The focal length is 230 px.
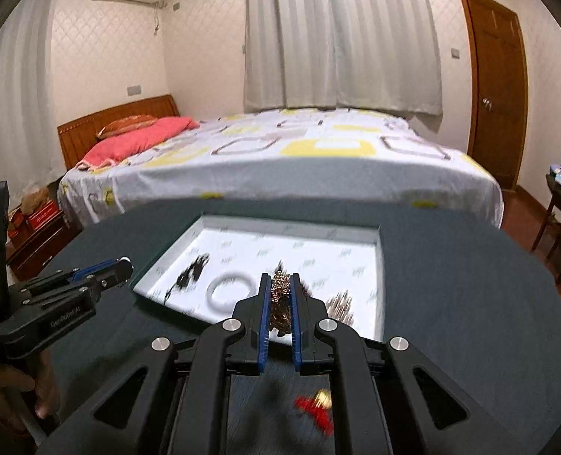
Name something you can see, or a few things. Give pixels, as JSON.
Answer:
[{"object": "bunched gold chain", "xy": [279, 308]}, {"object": "white bangle", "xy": [231, 286]}]

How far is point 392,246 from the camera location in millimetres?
351

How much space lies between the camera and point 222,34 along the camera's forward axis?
147.0 cm

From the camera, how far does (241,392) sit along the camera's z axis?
0.595ft

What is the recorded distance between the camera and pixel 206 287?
0.307m

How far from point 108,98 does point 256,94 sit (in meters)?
1.282

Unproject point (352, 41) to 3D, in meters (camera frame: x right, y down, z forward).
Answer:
(0.543, -1.407, 1.243)

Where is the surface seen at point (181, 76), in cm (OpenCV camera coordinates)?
(-99.4, -151.0, 176.1)

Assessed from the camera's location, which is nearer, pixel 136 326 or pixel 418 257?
pixel 136 326

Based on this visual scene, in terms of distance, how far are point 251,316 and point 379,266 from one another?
248 millimetres

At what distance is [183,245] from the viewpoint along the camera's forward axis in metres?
0.384

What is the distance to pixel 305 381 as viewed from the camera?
0.188 m

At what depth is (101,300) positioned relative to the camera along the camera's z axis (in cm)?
28.7

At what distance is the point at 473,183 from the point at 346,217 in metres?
0.369

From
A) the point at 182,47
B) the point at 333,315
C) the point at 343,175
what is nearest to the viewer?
the point at 333,315

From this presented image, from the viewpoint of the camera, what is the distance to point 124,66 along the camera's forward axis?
4.144ft

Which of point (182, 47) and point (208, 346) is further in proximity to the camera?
point (182, 47)

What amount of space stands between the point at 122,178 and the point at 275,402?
917mm
